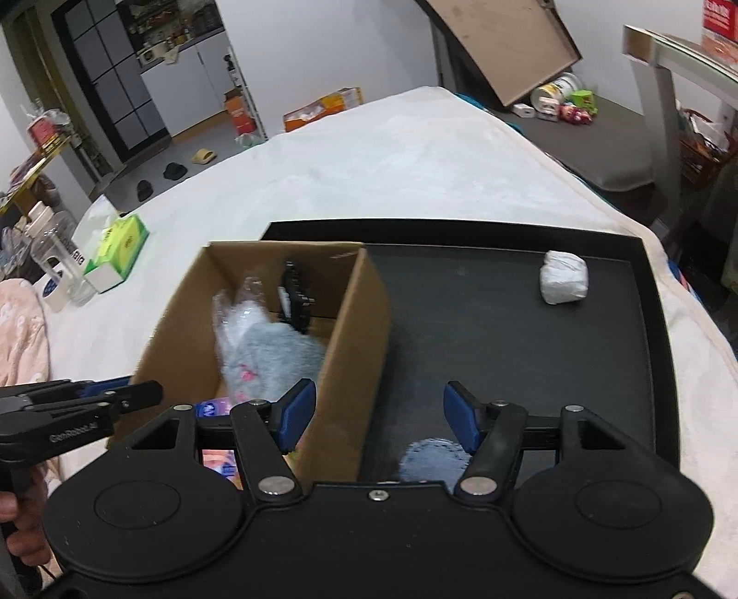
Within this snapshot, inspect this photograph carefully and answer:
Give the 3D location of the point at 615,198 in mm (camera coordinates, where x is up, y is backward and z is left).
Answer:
(160, -413, -362)

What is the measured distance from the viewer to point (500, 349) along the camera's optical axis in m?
0.276

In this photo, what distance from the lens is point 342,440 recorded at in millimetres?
197

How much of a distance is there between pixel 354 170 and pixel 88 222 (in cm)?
49.8

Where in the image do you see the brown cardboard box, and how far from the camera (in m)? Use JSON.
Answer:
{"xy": [355, 368], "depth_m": 0.214}

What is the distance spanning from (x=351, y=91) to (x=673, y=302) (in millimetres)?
1522

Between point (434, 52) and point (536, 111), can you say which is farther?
point (434, 52)

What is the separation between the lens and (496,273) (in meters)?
0.321

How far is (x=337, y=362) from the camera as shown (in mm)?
191

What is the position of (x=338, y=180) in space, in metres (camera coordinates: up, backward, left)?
(0.186, -0.493, 0.060)

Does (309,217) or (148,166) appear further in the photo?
(148,166)

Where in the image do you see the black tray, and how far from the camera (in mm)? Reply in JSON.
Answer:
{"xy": [645, 368], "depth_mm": 231}

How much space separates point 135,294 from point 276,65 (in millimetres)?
1288

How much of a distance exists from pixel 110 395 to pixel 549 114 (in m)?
0.802

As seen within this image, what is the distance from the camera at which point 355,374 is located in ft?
0.703

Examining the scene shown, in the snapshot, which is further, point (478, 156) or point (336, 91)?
point (336, 91)

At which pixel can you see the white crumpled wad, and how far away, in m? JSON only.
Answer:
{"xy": [563, 277], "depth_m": 0.272}

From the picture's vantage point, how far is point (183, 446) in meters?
0.066

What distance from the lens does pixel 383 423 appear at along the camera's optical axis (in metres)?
0.260

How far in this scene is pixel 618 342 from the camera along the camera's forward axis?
252 millimetres
